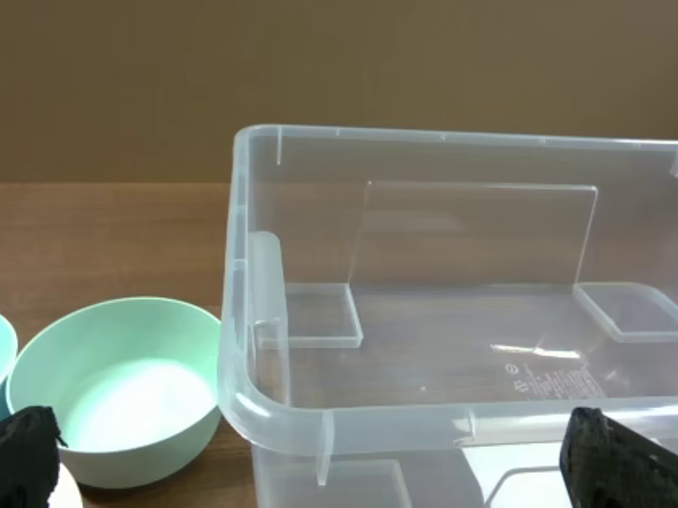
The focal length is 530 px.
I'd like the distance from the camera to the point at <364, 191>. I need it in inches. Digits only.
15.2
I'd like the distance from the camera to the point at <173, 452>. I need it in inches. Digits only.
10.0
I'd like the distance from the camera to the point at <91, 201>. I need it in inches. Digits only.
21.2
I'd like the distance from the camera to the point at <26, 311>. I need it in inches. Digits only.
14.9
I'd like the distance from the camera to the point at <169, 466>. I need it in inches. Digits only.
10.2
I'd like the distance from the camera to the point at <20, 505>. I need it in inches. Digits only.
3.2
